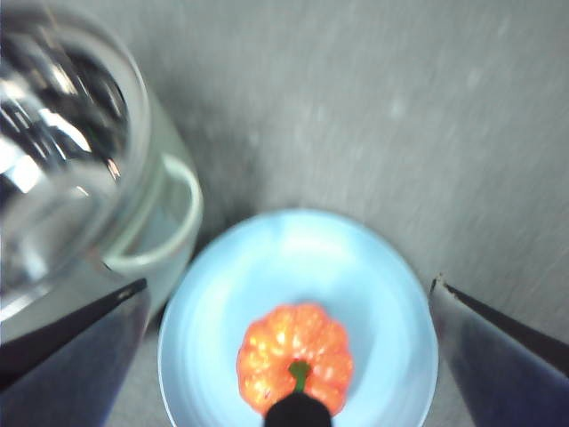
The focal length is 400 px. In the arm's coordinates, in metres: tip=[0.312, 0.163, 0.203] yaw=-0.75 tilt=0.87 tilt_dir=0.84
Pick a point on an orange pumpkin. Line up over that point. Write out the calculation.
Orange pumpkin: pixel (295, 359)
Where the gripper would land: (293, 355)
Error right in the image ≈ 0.001 m
Error up in the image ≈ -0.002 m
Image right, in the arm's axes = (cos(yaw), sin(yaw)) = (cos(-0.75), sin(-0.75)) = (0.732, -0.682)
Image up, in the arm's axes = (-sin(yaw), cos(yaw)) = (0.682, 0.732)
Move = error right * image right + error up * image up = 0.001 * (0.732, -0.682) + (-0.002) * (0.682, 0.732) = (-0.001, -0.002) m
Target = tip + move = (0.312, 0.163) + (-0.001, -0.002) = (0.311, 0.161) m
Length of the move = sqrt((-0.001)^2 + (-0.002)^2) = 0.002 m
Lined up before the move (within 0.02 m)? 0.002 < 0.02, so yes
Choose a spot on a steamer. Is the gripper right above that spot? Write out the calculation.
Steamer: pixel (151, 222)
Where the gripper would land: (293, 355)
Error right in the image ≈ -0.085 m
Error up in the image ≈ 0.066 m
Image right, in the arm's axes = (cos(yaw), sin(yaw)) = (cos(-0.75), sin(-0.75)) = (0.732, -0.682)
Image up, in the arm's axes = (-sin(yaw), cos(yaw)) = (0.682, 0.732)
Move = error right * image right + error up * image up = -0.085 * (0.732, -0.682) + 0.066 * (0.682, 0.732) = (-0.017, 0.106) m
Target = tip + move = (0.312, 0.163) + (-0.017, 0.106) = (0.295, 0.269) m
Length of the move = sqrt((-0.017)^2 + 0.106^2) = 0.107 m
Lined up (within 0.02 m)? 0.107 >= 0.02, so no
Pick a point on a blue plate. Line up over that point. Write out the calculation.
Blue plate: pixel (214, 339)
Where the gripper would land: (293, 355)
Error right in the image ≈ -0.062 m
Error up in the image ≈ 0.021 m
Image right, in the arm's axes = (cos(yaw), sin(yaw)) = (cos(-0.75), sin(-0.75)) = (0.732, -0.682)
Image up, in the arm's axes = (-sin(yaw), cos(yaw)) = (0.682, 0.732)
Move = error right * image right + error up * image up = -0.062 * (0.732, -0.682) + 0.021 * (0.682, 0.732) = (-0.031, 0.058) m
Target = tip + move = (0.312, 0.163) + (-0.031, 0.058) = (0.281, 0.221) m
Length of the move = sqrt((-0.031)^2 + 0.058^2) = 0.066 m
Lined up before the move (within 0.02 m)? 0.066 >= 0.02, so no
